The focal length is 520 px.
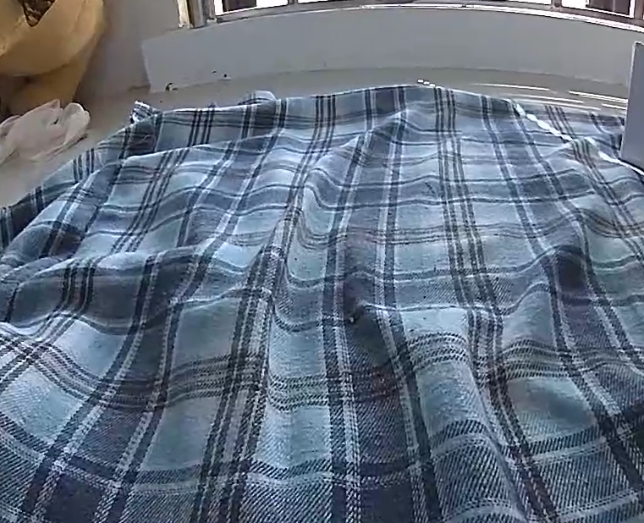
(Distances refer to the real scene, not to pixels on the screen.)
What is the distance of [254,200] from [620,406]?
0.741 feet

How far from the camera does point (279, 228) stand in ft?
0.79

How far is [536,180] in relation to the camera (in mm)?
305

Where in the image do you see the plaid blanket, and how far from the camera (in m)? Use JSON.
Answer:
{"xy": [380, 334], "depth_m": 0.191}

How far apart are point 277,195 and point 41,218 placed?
0.15m

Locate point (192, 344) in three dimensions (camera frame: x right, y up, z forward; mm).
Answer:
(-48, -28, 185)

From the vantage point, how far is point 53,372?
17.5cm

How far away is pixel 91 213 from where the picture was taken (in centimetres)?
31.1

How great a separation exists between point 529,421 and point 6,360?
18.5cm

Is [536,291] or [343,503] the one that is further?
[536,291]

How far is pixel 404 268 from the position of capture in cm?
23.5

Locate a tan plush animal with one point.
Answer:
(8, 30)

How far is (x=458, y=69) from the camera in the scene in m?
0.63

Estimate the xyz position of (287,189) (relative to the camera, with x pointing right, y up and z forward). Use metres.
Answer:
(-0.021, 0.044, 0.314)

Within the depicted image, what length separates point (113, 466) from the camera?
154 mm

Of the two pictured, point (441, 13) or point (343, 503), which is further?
point (441, 13)

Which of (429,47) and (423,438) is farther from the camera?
(429,47)

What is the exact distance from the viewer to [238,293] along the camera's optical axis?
0.645ft

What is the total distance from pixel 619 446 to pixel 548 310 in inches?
2.59
